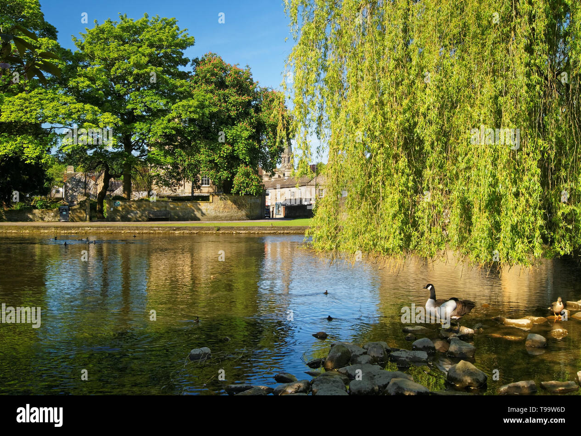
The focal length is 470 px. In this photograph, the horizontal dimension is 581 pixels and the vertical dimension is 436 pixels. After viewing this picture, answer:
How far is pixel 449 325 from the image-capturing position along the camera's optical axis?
415 inches

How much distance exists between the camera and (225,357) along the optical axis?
8.50 metres

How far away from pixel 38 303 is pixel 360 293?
904 cm

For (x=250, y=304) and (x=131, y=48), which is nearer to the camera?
(x=250, y=304)

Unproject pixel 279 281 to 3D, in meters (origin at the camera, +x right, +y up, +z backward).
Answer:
(-0.40, -2.20, -16.31)

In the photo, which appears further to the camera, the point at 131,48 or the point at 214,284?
the point at 131,48

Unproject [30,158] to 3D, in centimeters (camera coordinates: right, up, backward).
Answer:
(-2235, 514, -4051)

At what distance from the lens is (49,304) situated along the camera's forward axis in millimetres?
12503

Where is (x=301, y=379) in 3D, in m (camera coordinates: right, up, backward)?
(0.17, -2.56, -7.51)

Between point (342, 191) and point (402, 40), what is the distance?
4.19m

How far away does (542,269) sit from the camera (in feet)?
64.1

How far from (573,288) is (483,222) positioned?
731 centimetres

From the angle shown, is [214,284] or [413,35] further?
[214,284]

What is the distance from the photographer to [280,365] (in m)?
8.12

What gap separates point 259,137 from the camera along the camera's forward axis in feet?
173

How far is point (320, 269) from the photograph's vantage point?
19296 mm

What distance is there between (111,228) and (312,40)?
2844cm

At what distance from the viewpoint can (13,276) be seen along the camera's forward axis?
55.3 feet

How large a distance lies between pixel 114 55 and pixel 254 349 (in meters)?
39.5

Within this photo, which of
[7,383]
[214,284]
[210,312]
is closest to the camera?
[7,383]

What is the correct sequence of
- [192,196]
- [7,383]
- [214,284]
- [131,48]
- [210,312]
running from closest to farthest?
[7,383] → [210,312] → [214,284] → [131,48] → [192,196]

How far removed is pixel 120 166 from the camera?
47.1 meters

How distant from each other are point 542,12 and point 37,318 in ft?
44.0
